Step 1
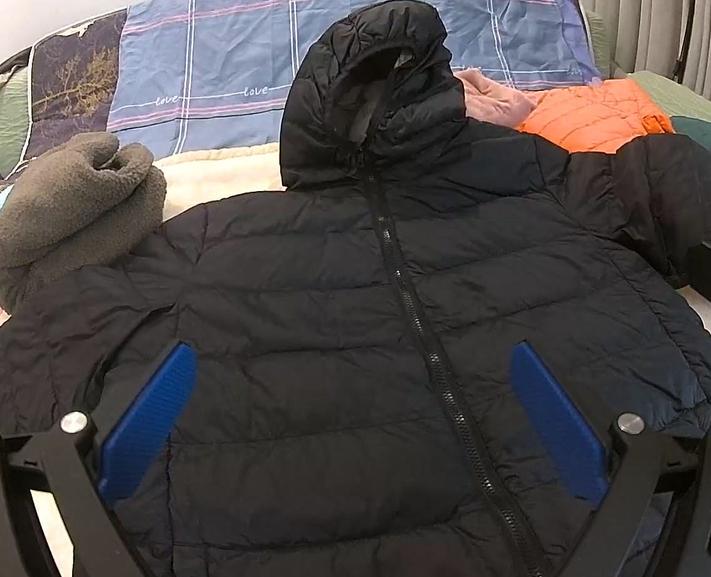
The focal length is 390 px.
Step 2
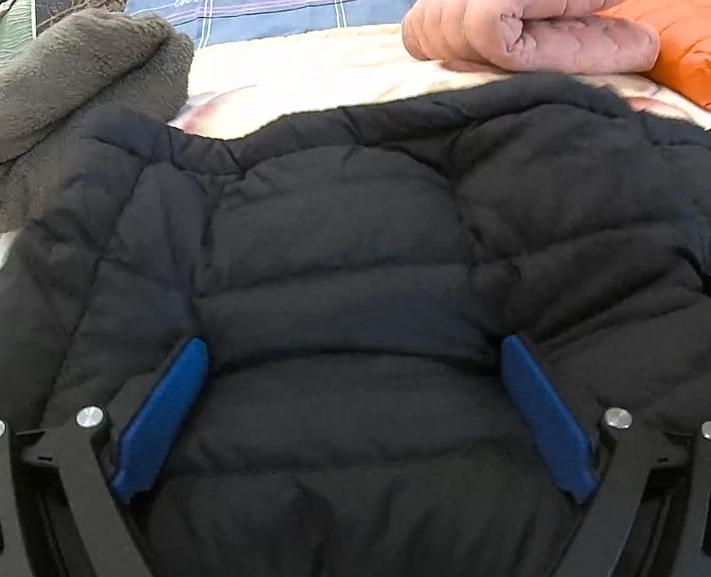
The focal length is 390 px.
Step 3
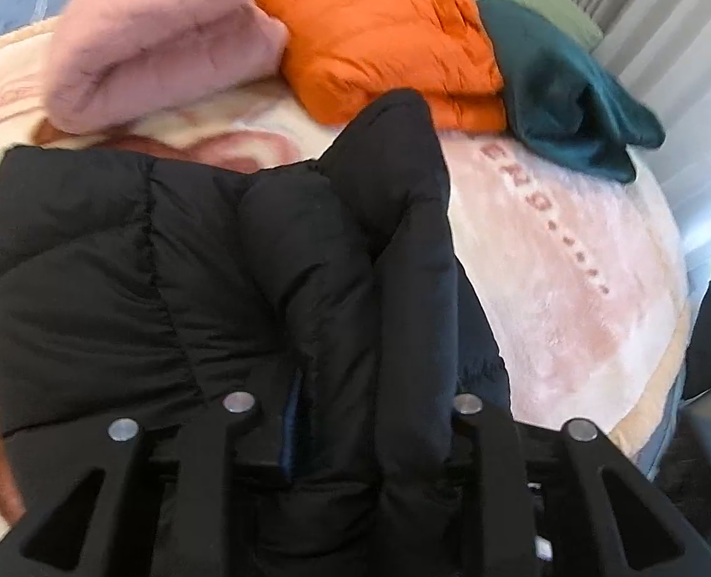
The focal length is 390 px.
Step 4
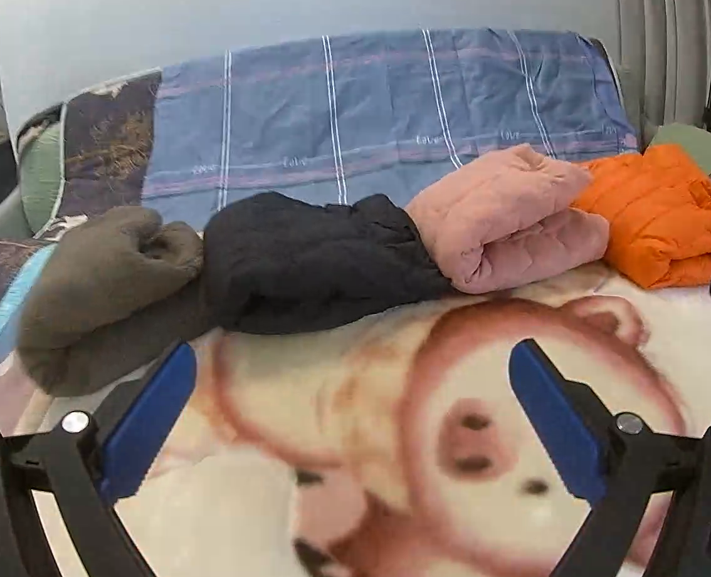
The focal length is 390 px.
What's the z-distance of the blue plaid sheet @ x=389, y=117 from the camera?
39.6 inches.
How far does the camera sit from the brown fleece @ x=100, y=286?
13.2 inches.
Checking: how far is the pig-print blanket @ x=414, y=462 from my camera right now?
10.6 inches.
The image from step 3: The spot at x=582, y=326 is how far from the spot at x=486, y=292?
4.4 inches.
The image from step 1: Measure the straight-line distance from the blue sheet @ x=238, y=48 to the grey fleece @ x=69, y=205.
32.8 inches.
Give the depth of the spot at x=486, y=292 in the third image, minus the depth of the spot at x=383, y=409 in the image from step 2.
8.1 inches.
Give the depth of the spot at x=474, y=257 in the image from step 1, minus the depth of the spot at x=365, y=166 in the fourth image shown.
-25.5 inches.
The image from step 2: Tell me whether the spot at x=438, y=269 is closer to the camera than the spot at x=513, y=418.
Nope.
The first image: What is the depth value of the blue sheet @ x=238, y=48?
35.7 inches.
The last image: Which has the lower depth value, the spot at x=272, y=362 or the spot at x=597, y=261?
The spot at x=272, y=362.
